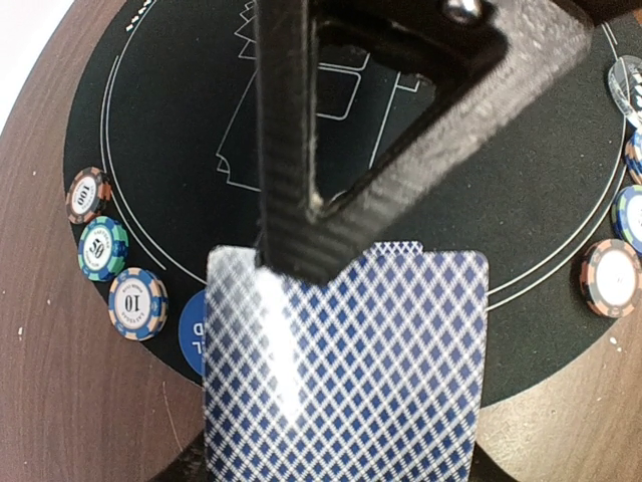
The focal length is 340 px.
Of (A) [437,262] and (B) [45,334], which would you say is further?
(B) [45,334]

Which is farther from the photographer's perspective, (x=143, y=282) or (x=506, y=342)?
(x=143, y=282)

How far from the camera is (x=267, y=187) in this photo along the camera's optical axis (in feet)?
0.20

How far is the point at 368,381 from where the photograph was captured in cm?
6.3

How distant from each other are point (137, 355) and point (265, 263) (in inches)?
6.15

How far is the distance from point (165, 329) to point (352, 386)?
14.4 centimetres

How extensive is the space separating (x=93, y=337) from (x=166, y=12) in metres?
0.26

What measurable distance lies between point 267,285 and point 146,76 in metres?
0.23

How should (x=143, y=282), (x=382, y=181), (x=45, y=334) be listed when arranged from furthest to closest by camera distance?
(x=45, y=334), (x=143, y=282), (x=382, y=181)

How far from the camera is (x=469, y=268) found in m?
0.06

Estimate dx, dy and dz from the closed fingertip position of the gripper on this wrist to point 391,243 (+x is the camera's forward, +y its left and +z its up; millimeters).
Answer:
(62, -28, 57)

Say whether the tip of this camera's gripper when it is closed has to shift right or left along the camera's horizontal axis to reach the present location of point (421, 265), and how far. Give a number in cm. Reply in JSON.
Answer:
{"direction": "right", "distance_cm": 1.7}

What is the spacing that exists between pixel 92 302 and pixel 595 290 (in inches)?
11.40

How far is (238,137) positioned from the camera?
0.590 ft

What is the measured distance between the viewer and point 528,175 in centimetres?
15.1

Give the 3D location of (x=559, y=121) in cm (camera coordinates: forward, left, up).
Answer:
(15.2, -13.0, 7.4)

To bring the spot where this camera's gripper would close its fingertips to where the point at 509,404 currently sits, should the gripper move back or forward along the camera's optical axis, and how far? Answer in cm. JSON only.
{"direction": "forward", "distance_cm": 4.4}

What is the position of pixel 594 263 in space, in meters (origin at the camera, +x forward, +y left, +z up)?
(0.129, -0.128, -0.006)

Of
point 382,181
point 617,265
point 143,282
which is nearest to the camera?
point 382,181

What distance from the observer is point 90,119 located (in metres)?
0.21

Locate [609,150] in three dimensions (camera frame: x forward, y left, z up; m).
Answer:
(0.144, -0.163, 0.059)

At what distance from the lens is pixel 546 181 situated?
14.9 cm

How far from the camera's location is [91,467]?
16.7cm

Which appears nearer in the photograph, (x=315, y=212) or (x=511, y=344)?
(x=315, y=212)

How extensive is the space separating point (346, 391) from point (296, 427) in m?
0.01

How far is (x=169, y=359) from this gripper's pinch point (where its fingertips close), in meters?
0.12

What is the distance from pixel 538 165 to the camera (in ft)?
0.49
